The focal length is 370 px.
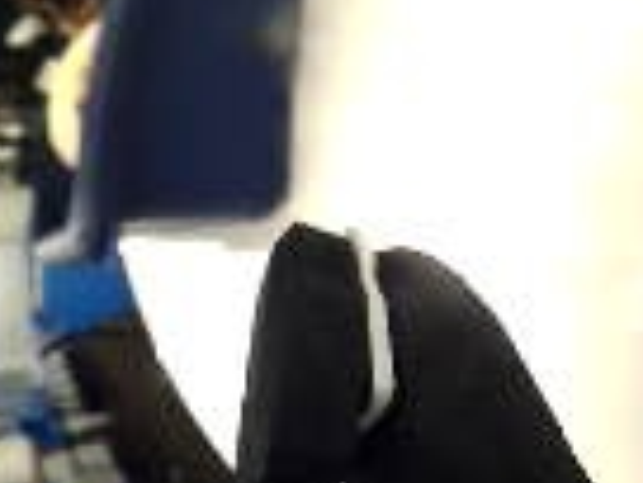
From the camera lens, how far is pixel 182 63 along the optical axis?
12.7 cm

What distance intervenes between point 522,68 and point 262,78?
0.107 m

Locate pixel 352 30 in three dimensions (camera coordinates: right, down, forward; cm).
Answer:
(1.3, -9.5, 15.3)

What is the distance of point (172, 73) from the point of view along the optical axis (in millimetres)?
124

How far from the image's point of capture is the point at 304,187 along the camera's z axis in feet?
0.570

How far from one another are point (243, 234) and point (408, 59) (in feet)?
0.407

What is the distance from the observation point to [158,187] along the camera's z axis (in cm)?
12.3

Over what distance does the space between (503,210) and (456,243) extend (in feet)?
0.067

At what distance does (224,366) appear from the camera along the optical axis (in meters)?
0.232

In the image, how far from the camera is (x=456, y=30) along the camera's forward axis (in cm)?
12.2

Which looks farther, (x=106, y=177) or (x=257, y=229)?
(x=257, y=229)

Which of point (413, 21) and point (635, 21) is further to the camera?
point (413, 21)

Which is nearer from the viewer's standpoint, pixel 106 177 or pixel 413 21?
pixel 106 177

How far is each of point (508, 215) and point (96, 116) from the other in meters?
0.132

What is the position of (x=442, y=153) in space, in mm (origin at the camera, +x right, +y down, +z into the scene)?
(43, -32, 128)

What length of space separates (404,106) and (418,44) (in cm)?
2.6

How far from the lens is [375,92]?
0.146m

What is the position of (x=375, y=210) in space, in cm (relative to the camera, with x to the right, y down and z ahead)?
(2.2, -1.3, 14.8)

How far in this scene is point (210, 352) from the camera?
243mm

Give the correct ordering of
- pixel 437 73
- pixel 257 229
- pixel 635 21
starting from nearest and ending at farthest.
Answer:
pixel 635 21 → pixel 437 73 → pixel 257 229

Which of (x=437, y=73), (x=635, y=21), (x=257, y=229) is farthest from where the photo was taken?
(x=257, y=229)

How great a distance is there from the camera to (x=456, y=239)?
4.94 inches

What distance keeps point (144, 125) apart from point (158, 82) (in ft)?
0.056
